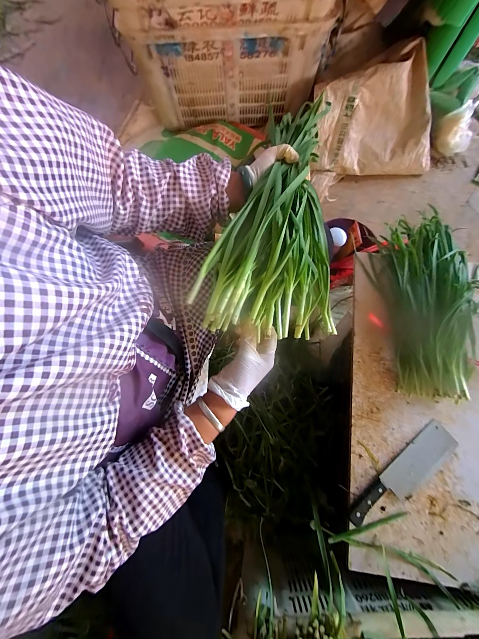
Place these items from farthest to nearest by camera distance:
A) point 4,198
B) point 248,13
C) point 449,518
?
1. point 248,13
2. point 449,518
3. point 4,198

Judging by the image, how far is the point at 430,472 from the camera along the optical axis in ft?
1.67

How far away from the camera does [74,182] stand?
23.7 centimetres

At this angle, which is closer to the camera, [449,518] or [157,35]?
[449,518]

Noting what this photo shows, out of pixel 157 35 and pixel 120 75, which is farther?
pixel 120 75

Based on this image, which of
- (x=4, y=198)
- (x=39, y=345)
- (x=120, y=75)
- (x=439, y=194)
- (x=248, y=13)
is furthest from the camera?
(x=120, y=75)

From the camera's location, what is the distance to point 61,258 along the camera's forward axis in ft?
0.72

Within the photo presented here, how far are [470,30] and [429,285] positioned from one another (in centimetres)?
101.6

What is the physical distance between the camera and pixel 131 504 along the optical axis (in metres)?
0.30

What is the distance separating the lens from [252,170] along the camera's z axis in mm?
406

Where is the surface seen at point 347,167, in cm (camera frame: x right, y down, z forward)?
(43.5, -61.0, 100.6)

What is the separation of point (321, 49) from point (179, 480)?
127.1cm

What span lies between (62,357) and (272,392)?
57.0 centimetres

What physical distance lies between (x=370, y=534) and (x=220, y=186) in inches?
26.96

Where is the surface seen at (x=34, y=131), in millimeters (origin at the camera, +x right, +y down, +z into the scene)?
(-159, -146, 195)

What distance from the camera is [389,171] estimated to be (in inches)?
40.91

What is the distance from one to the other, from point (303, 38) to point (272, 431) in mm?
1176

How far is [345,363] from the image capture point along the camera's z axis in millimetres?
738

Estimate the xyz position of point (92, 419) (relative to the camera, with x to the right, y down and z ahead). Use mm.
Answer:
(-143, 97, 244)

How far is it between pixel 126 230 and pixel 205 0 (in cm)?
78.9

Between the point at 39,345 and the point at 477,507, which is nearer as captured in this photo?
the point at 39,345

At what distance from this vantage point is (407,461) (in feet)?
1.68

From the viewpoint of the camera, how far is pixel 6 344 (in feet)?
0.49
